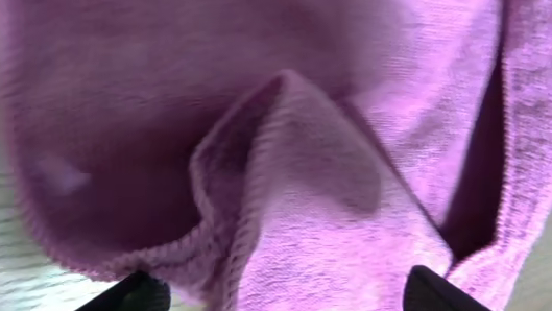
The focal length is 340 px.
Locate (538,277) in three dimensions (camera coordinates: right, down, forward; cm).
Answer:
(21.1, 9.7, 26.3)

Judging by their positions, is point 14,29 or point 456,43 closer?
point 14,29

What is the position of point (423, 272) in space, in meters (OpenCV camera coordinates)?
(0.038, 0.030, 0.085)

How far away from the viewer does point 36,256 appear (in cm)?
9.9

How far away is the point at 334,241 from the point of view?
12.5 centimetres

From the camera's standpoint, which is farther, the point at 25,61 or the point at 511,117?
the point at 511,117

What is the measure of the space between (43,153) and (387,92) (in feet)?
0.391

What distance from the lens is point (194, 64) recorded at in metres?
0.103

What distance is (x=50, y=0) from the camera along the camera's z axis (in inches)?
3.33

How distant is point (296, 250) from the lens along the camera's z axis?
11.9 centimetres

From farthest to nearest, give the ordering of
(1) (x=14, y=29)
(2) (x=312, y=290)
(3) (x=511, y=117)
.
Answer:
(3) (x=511, y=117) → (2) (x=312, y=290) → (1) (x=14, y=29)

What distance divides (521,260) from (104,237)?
19.2 cm

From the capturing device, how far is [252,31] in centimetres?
11.0

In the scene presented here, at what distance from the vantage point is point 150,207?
4.22 inches

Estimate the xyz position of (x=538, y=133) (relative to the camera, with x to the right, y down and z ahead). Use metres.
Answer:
(0.120, -0.010, 0.150)

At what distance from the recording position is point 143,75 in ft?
0.320

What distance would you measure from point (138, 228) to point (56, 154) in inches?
1.23

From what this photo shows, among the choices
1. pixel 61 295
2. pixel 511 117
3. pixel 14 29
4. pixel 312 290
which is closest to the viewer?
pixel 14 29

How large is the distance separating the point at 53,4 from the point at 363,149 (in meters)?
0.099

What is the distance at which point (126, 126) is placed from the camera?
0.325ft

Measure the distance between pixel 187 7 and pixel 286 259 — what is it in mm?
87

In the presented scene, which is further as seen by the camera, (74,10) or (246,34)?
(246,34)
